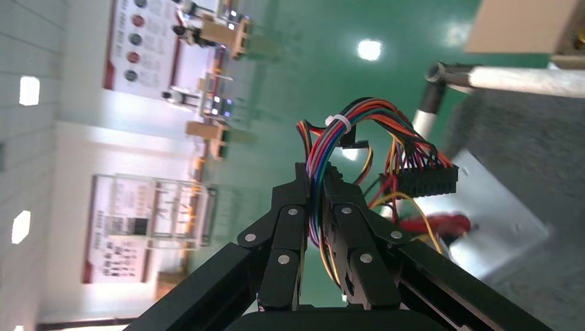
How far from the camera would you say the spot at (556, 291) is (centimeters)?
Maybe 35.1 cm.
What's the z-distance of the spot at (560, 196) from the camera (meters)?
Approximately 0.364 m.
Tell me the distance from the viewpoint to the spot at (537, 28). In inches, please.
It's 14.0 in away.
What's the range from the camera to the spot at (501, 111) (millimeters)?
Roughly 441 mm from the viewpoint.
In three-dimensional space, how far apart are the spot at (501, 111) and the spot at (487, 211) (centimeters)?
Around 15.0 cm.
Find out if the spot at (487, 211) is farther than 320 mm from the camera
Yes
